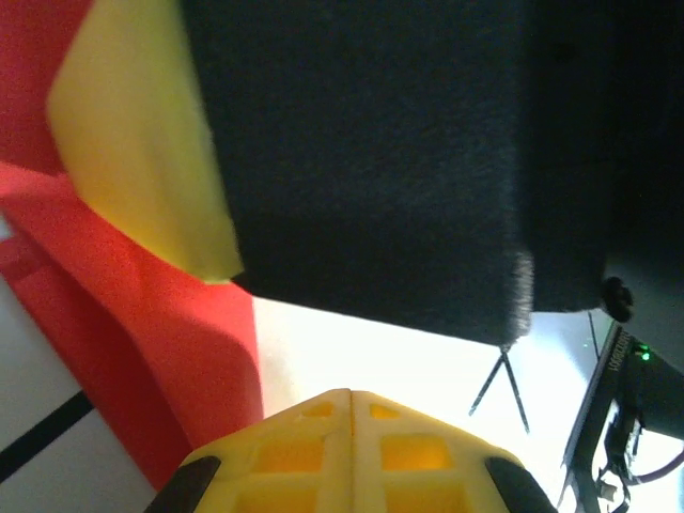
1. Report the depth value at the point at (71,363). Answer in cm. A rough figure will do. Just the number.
7
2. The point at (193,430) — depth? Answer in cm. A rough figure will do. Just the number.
8
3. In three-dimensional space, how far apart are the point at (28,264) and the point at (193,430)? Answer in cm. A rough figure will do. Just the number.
4
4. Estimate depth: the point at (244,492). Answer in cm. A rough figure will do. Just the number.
6
